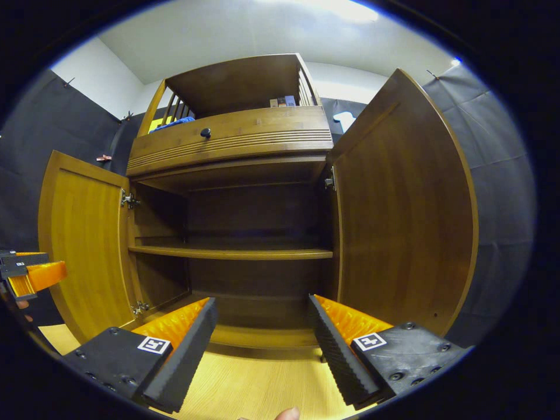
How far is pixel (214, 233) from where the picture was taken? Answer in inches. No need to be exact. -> 29 in
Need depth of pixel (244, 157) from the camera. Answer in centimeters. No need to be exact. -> 40 cm
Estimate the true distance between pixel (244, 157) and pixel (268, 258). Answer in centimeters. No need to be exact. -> 26 cm
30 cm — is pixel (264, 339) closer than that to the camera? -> No
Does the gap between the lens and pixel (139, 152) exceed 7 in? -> Yes
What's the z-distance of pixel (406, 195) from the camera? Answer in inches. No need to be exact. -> 6 in
